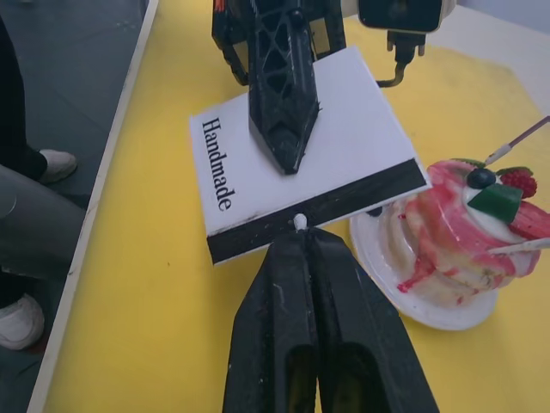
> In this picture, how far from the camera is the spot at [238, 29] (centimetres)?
16.2 cm
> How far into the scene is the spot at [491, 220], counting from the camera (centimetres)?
18.6 cm
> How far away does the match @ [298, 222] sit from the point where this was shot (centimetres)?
10.7 cm
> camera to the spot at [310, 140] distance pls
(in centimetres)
13.7 cm
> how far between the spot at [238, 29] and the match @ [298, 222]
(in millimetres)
109 mm
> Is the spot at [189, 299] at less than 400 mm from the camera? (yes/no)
Yes
